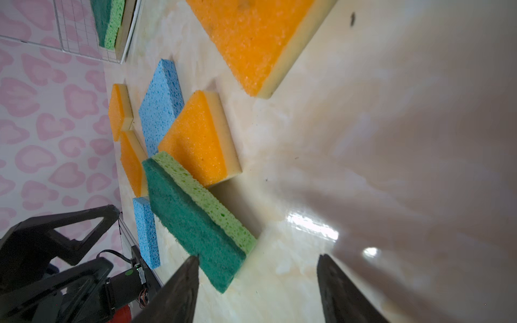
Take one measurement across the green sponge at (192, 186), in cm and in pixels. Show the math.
Actual span ≈ 11.2 cm
Opposite edges: (158, 152), (253, 247)
Apparent span = √((253 - 158)² + (247 - 152)²) = 134 px
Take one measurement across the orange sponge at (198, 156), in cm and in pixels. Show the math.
Actual span ≈ 6.9 cm
Opposite edges: (183, 107), (208, 186)
Apparent span = √((208 - 183)² + (186 - 107)²) = 83 px
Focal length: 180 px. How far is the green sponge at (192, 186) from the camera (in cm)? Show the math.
Depth = focal length · actual span / apparent span = 180 · 11.2 / 134 = 15.0 cm
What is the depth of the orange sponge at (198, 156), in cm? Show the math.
Depth = focal length · actual span / apparent span = 180 · 6.9 / 83 = 15.0 cm
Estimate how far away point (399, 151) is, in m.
0.08
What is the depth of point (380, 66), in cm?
7.7
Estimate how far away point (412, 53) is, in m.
0.07
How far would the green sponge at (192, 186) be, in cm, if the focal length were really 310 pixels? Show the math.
Depth = focal length · actual span / apparent span = 310 · 11.2 / 134 = 25.9 cm
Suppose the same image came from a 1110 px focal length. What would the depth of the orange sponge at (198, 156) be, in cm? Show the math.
Depth = focal length · actual span / apparent span = 1110 · 6.9 / 83 = 92.3 cm
